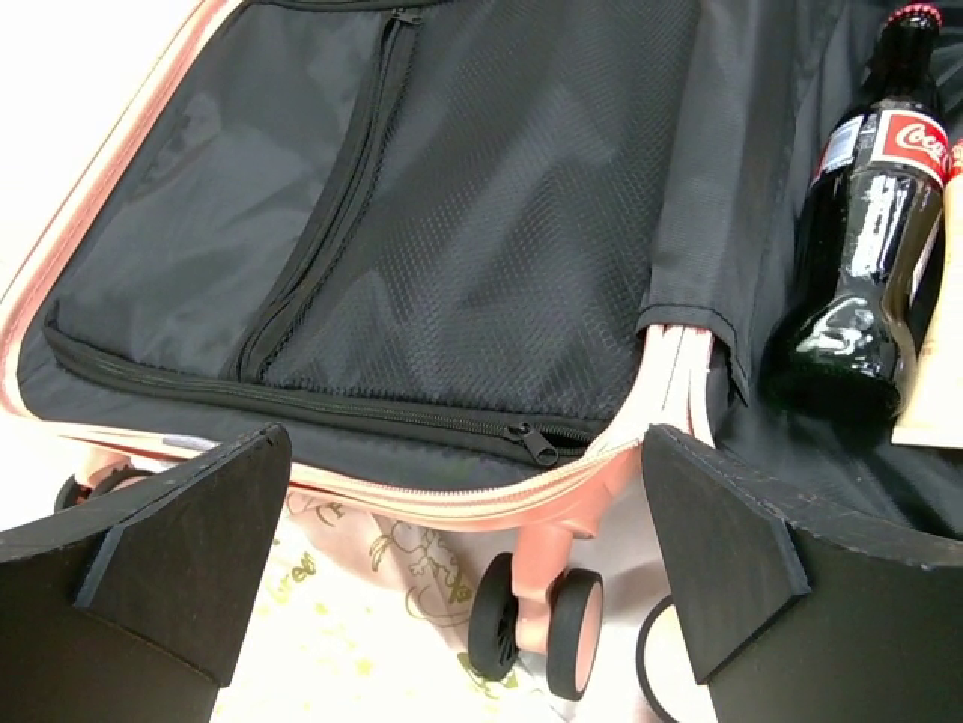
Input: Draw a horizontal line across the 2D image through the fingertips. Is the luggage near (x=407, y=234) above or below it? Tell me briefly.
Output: The luggage near (x=407, y=234) appears above the fingertips in the 2D image.
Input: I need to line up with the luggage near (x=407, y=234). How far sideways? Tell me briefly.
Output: It's 3.7 cm to the left.
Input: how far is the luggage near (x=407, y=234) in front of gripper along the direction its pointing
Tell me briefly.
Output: 18.1 cm forward.
